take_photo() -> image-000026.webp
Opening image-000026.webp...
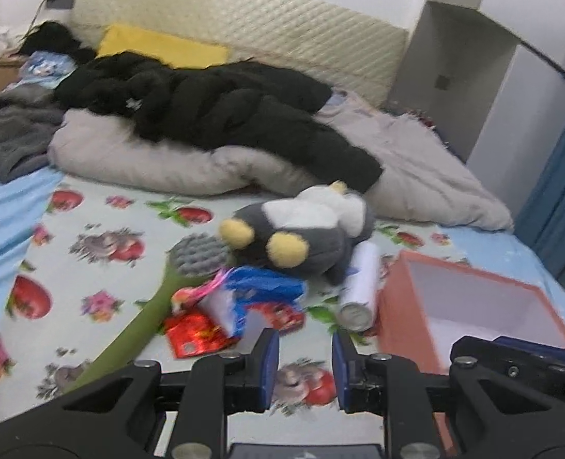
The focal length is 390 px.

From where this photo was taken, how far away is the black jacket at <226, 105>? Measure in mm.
~830 millimetres.
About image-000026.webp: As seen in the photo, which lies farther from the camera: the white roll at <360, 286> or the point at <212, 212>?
The point at <212, 212>.
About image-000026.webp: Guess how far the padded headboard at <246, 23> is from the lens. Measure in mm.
~1793 millimetres.
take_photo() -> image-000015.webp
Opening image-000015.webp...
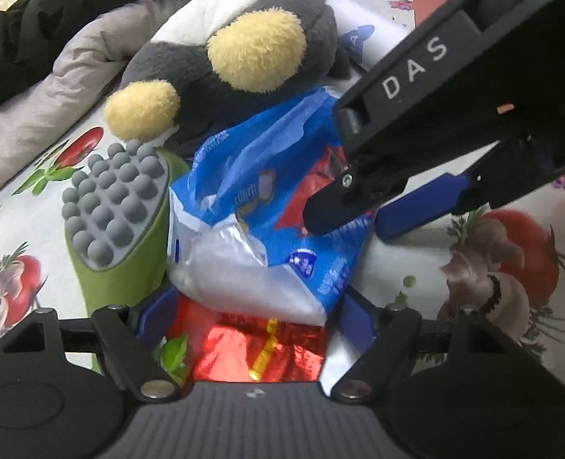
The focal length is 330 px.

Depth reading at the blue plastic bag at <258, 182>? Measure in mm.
~160 millimetres.
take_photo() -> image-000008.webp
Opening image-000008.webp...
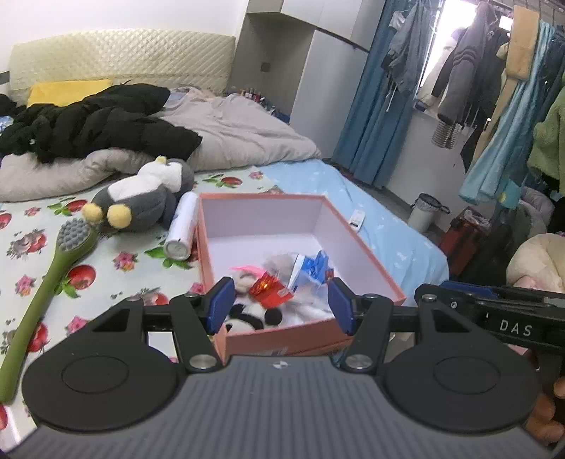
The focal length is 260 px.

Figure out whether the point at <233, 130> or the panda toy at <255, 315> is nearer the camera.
The panda toy at <255, 315>.
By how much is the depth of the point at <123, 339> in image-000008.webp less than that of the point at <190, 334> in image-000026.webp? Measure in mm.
411 millimetres.
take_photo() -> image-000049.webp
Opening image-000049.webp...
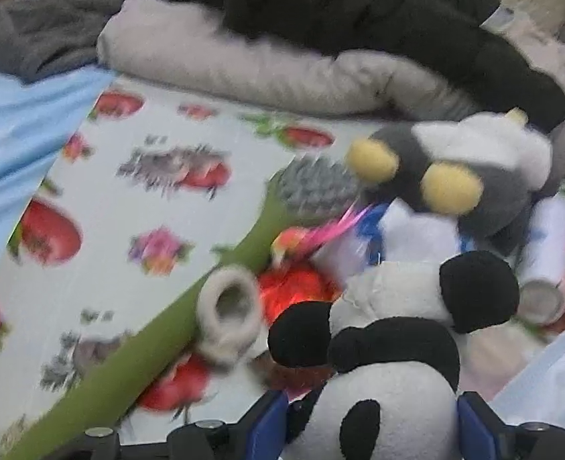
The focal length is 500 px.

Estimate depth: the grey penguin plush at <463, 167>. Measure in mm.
~467 millimetres.
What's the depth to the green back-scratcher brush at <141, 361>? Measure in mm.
~317 millimetres.
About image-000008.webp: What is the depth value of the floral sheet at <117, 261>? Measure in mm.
~471 millimetres.
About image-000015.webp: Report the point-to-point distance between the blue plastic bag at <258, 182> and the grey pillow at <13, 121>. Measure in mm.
~389 millimetres.
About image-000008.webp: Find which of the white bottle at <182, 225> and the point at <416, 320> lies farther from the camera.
The white bottle at <182, 225>.
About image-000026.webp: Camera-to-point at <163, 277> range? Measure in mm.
~527 millimetres.
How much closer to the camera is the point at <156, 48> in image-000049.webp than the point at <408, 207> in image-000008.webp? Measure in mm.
1638 millimetres.
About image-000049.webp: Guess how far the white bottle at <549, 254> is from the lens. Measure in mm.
~472 millimetres.
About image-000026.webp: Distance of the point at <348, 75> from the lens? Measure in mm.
~2033 millimetres.
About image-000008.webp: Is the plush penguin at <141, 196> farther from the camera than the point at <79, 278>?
Yep.
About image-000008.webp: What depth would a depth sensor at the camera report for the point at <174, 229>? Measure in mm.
~528 millimetres.
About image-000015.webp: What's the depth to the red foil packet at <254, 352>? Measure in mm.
~147 millimetres.
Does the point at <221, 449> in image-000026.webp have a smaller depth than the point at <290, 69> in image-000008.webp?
Yep.
